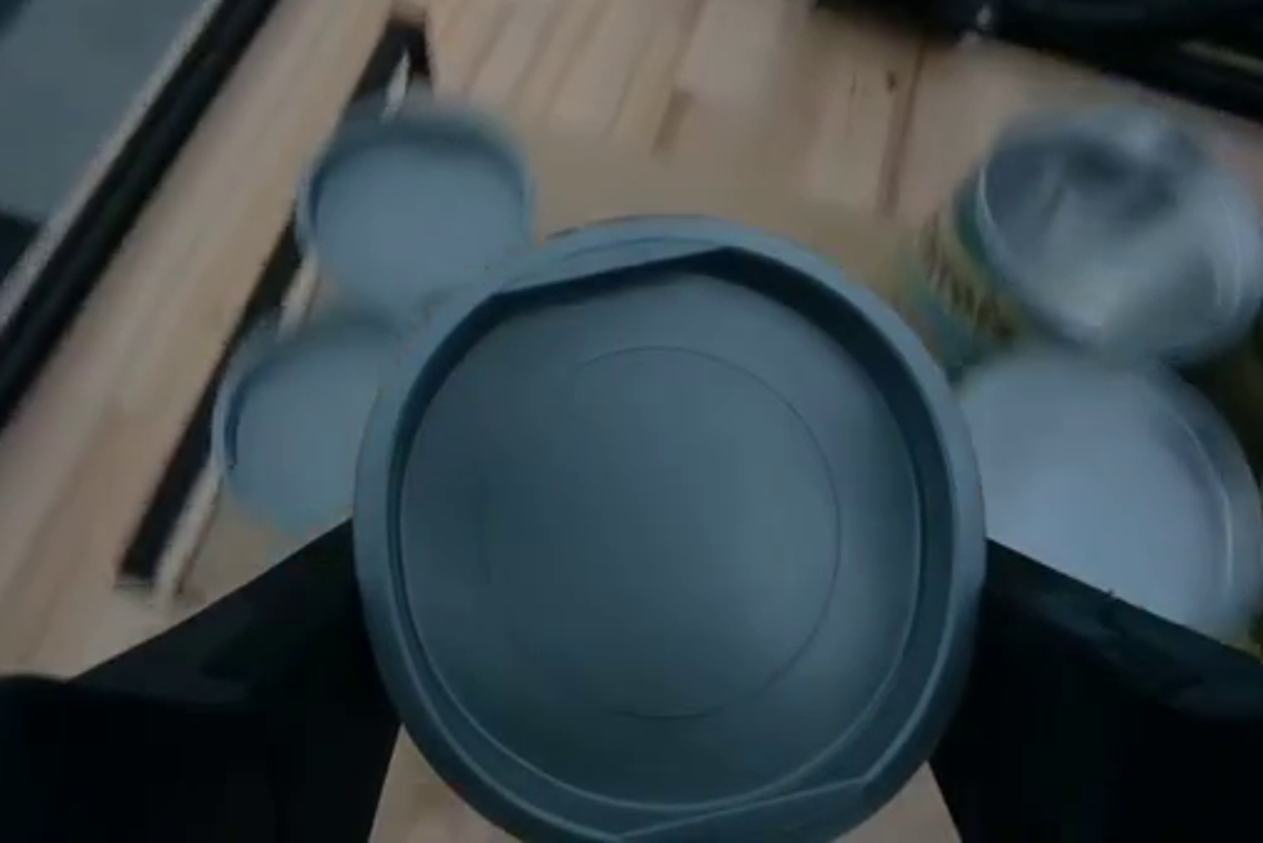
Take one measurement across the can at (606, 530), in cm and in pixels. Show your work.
True size ~ 6.4 cm
Endpoints: (354, 530), (983, 530)
Size in the image = 983 - 354 = 629 px
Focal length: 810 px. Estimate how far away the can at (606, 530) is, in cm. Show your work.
Distance = focal length * true size / size in the image = 810 * 6.4 / 629 = 8.2 cm
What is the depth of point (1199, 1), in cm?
47.7
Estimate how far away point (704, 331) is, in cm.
9.1
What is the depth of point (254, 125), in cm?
46.5
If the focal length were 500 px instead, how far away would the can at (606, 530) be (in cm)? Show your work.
Distance = focal length * true size / size in the image = 500 * 6.4 / 629 = 5.1 cm
